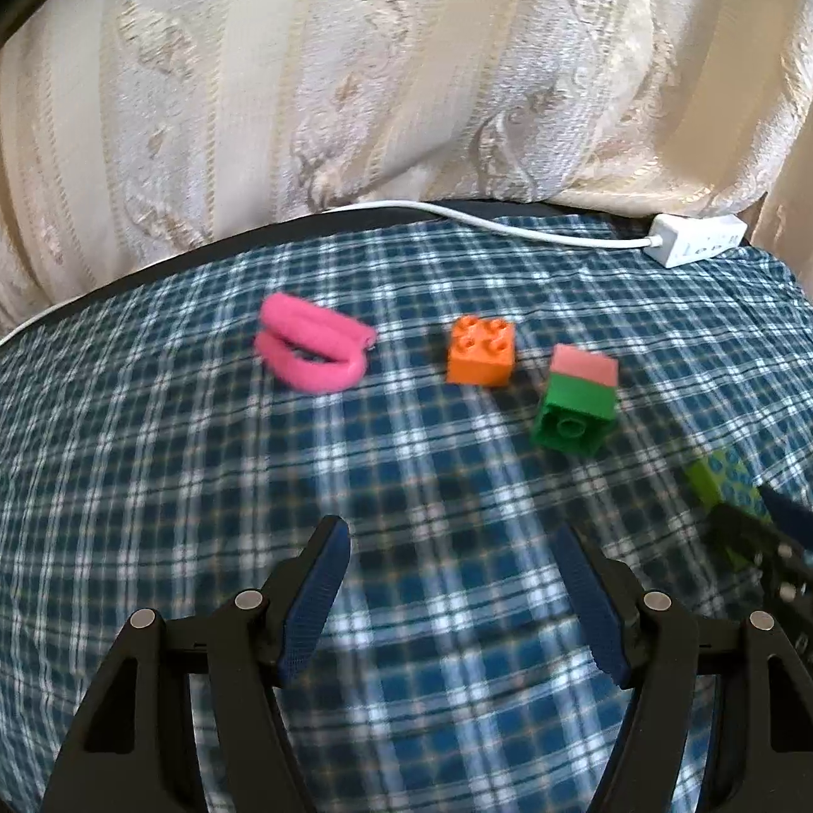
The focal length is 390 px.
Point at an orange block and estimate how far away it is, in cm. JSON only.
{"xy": [482, 346], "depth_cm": 19.1}
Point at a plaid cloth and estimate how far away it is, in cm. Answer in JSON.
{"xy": [127, 460], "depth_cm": 16.0}
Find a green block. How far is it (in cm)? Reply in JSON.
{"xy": [577, 409], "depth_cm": 15.6}
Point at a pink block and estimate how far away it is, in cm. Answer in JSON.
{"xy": [570, 361], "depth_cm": 17.1}
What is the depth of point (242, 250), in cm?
28.1
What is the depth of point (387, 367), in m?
0.204
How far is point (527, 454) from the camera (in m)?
0.177
